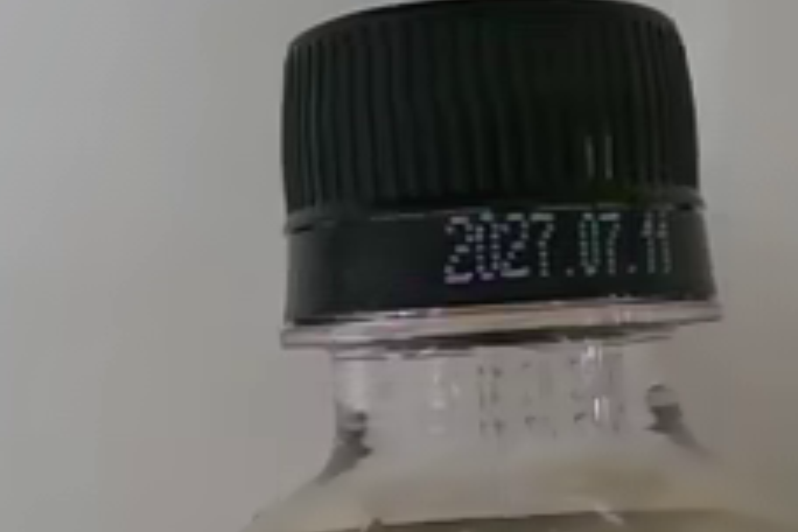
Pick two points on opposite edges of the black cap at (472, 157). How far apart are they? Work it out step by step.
Real span ≈ 3.2 cm
Opposite edges: (286, 168), (695, 144)
Span in pixels = √((695 - 286)² + (168 - 144)²) = 410 px
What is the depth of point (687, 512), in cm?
10.1
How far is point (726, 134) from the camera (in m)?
0.14
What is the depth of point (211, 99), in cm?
15.3
